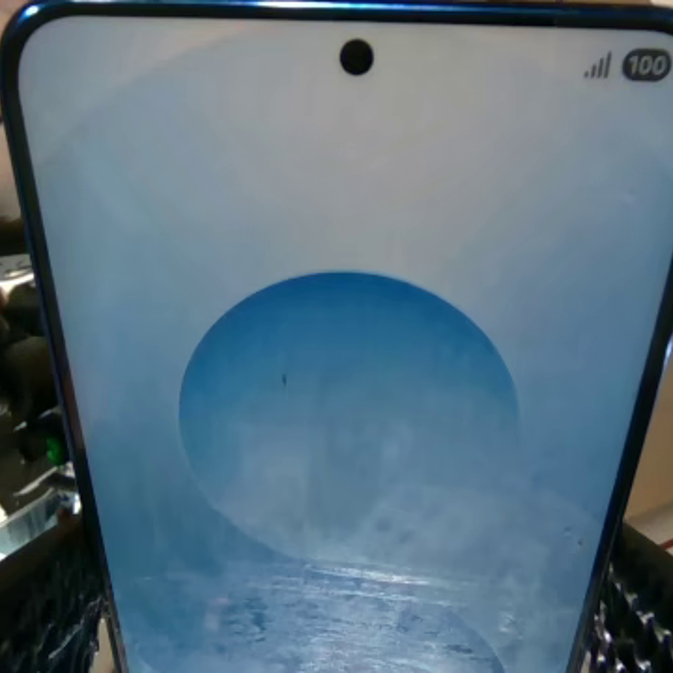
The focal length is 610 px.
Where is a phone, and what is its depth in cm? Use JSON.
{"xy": [367, 197], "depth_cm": 6.6}
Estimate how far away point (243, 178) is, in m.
0.066
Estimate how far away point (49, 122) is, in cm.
6.5
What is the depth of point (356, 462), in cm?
8.0
